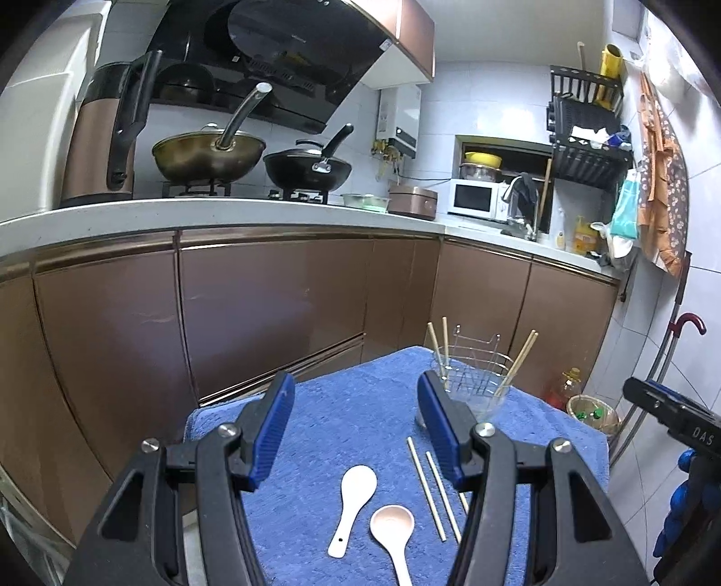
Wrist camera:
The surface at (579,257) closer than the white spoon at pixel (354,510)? No.
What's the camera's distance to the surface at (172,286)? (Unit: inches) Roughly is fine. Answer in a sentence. It's 15 inches away.
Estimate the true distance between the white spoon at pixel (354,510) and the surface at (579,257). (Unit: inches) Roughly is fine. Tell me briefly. Roughly 47 inches in a straight line.
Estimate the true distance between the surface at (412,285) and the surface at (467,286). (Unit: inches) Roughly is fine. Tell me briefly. About 12 inches.
